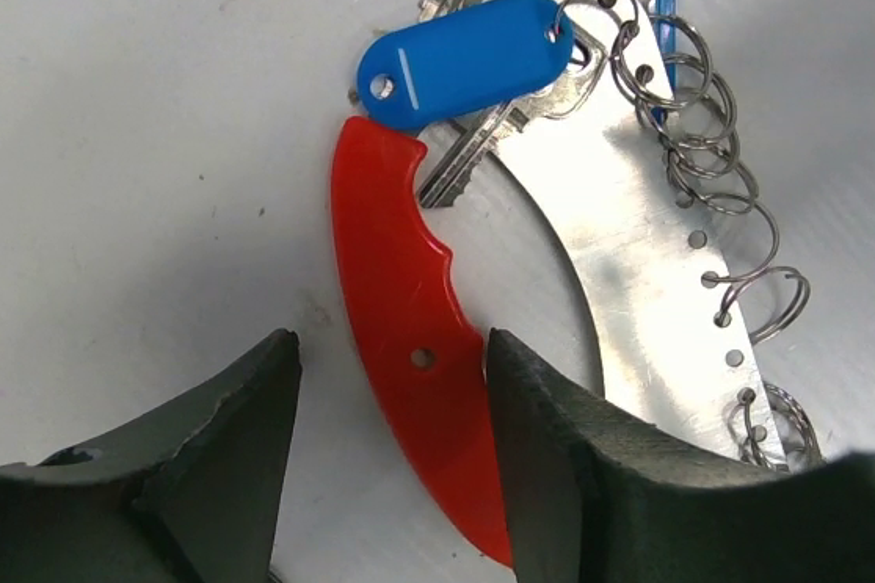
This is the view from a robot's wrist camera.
Query: width of the blue key near (x=496, y=50)?
Result: 2.2 cm wide.
Query: What's the z-distance of the blue key near (x=496, y=50) from the camera?
Result: Somewhere near 13.6 cm.
Query: Let me know the length of the blue key near (x=496, y=50).
Result: 5.1 cm end to end.
